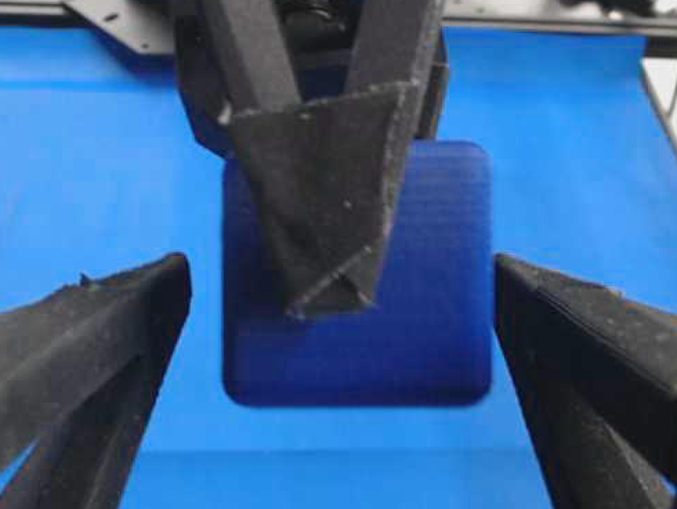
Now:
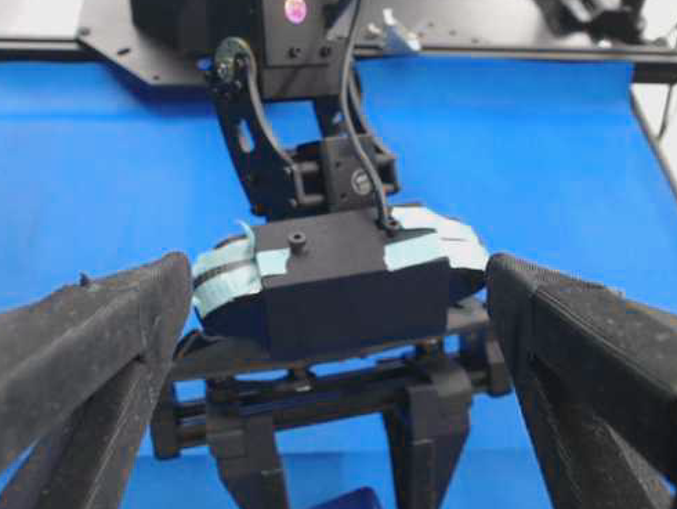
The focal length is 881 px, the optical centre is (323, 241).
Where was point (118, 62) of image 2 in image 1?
[105, 29]
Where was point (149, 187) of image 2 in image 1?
[136, 164]
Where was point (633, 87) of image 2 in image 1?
[644, 63]
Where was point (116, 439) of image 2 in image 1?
on the gripper
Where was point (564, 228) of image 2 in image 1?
[570, 213]
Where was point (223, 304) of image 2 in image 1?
moved
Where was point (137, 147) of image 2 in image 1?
[124, 120]
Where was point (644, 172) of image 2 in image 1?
[654, 153]
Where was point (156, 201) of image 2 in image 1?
[143, 178]
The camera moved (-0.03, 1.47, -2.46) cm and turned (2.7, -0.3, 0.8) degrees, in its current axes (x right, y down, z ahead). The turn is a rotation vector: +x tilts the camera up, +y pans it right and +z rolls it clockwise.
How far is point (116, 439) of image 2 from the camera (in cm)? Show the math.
Match in image 1: it moves with the camera, so can't triangulate
Depth ≈ 13.4 cm
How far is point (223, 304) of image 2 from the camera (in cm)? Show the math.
Match in image 1: it moved, so can't triangulate
Depth ≈ 25.8 cm
